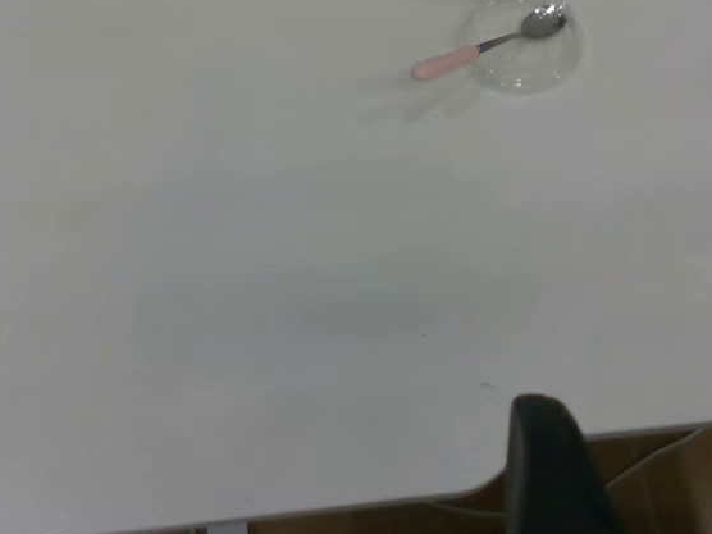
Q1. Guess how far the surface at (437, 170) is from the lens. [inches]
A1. approx. 21.2 in

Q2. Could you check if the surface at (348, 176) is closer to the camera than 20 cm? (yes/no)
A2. no

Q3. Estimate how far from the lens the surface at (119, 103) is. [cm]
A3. approx. 57.2 cm

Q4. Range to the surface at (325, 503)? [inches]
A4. approx. 17.7 in

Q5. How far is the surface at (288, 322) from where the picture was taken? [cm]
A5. approx. 49.6 cm

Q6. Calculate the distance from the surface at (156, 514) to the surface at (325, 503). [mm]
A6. approx. 96 mm

